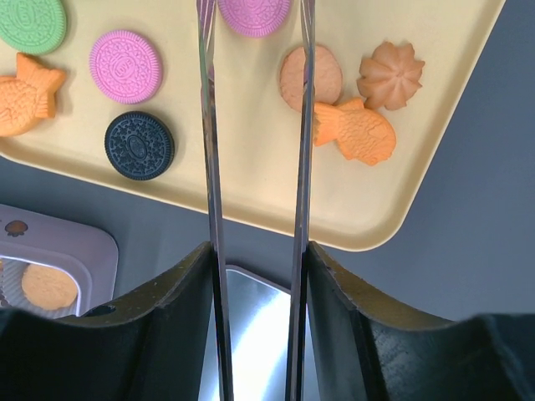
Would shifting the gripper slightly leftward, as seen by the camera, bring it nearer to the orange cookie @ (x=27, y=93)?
yes
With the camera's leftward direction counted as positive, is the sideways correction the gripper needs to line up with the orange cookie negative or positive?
positive
